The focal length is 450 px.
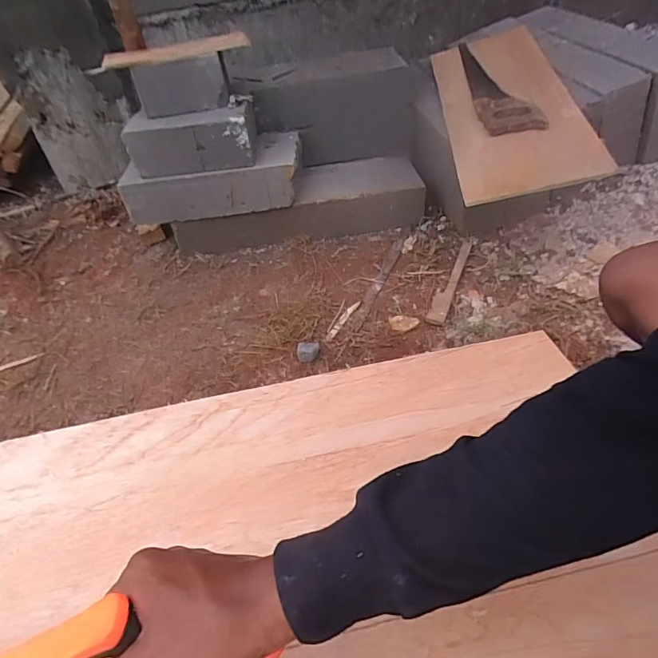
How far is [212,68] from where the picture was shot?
881 millimetres

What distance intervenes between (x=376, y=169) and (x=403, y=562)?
107.7 centimetres

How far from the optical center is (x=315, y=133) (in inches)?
43.08

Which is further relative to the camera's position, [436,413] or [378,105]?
[378,105]

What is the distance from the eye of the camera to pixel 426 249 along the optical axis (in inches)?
39.52

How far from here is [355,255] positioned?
1018 millimetres

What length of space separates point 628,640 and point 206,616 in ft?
0.98

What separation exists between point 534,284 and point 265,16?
1.04 meters

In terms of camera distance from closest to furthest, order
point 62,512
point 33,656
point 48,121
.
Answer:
point 33,656, point 62,512, point 48,121

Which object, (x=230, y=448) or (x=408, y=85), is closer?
(x=230, y=448)

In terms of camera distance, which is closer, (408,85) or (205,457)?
(205,457)

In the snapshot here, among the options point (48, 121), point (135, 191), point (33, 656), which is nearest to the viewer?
point (33, 656)

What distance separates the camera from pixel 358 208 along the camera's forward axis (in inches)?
40.27

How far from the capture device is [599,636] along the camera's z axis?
0.32 meters

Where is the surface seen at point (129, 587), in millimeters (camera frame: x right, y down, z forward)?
(-109, 141, 245)

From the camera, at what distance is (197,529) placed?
15.42 inches

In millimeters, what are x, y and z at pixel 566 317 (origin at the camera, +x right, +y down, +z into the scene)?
(425, -21, 805)

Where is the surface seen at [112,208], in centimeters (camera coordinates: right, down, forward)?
(-62.6, -34.8, 130.1)

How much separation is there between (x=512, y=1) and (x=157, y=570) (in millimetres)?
1637

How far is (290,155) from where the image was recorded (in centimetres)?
97.7

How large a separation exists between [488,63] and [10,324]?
1.23m

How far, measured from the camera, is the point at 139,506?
409 mm

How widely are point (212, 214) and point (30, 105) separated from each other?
0.68 m
